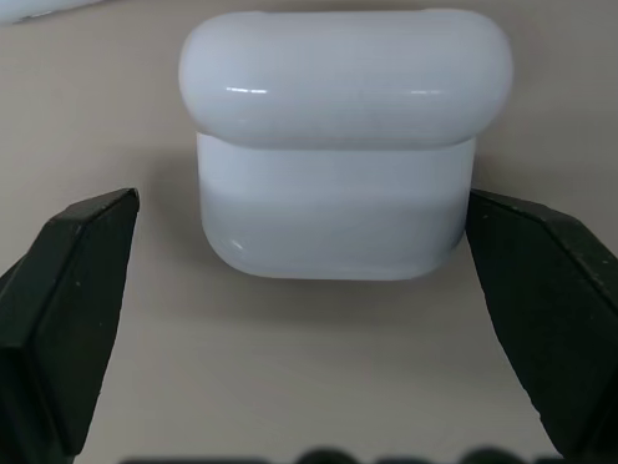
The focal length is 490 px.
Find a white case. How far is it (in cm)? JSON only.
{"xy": [339, 120], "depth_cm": 7.5}
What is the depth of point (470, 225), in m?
0.091
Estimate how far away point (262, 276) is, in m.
0.094
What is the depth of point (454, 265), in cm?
9.8
